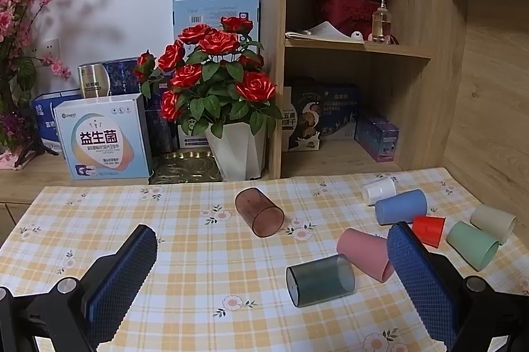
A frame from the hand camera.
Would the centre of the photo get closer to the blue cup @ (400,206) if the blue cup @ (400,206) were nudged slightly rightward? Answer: No
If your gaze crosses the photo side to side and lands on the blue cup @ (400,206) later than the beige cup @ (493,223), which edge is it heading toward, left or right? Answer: Left
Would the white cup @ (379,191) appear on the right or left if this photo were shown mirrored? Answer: Left
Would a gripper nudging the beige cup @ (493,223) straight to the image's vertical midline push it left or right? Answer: Left
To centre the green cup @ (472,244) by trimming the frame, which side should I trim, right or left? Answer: Left
